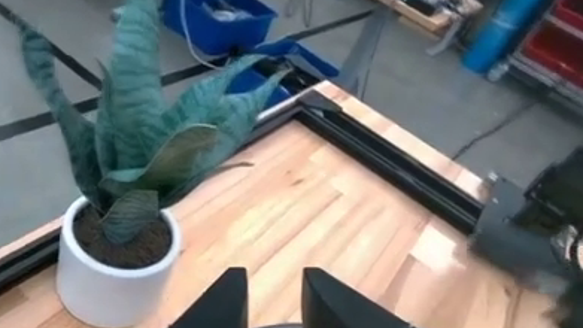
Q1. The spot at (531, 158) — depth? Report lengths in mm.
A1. 3373 millimetres

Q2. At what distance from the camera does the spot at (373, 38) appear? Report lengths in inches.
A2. 86.2 inches

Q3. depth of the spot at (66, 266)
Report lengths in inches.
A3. 13.7 inches

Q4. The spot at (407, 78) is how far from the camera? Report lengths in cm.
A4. 361.9 centimetres

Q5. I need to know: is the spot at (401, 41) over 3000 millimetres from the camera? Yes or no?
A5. yes

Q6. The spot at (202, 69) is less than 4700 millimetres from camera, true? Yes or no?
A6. yes

